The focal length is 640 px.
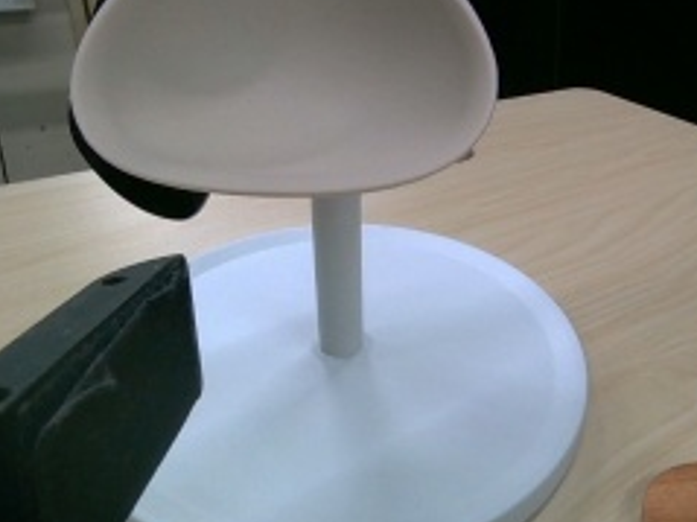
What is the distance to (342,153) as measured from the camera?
0.144 meters

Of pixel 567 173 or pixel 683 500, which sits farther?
pixel 567 173

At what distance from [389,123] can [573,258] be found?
24.3cm

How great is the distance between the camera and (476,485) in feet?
0.696

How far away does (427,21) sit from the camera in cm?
14.2

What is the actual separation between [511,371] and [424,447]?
5.5 centimetres

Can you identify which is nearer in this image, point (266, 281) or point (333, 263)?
point (333, 263)

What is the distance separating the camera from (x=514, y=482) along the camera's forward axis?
213mm

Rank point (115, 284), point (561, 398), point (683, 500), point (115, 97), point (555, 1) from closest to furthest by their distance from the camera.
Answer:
point (115, 284)
point (115, 97)
point (683, 500)
point (561, 398)
point (555, 1)

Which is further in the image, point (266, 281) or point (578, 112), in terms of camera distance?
point (578, 112)

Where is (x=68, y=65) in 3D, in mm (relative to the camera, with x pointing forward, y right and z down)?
(1331, -555, -394)

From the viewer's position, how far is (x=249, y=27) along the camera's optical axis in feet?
0.503

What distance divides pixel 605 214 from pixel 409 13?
301 millimetres

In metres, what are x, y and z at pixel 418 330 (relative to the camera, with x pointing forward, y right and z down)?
(0.284, 0.032, 0.031)

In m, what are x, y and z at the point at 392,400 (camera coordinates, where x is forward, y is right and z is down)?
(0.249, 0.018, 0.054)

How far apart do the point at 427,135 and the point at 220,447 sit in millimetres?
147

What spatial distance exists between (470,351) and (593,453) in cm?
6.5

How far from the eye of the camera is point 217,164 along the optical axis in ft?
0.454

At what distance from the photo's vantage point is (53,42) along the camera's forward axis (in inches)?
51.05

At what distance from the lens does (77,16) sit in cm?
129.2

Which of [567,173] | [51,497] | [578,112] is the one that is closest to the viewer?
[51,497]

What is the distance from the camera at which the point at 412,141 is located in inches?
5.38

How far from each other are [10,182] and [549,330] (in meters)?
1.346
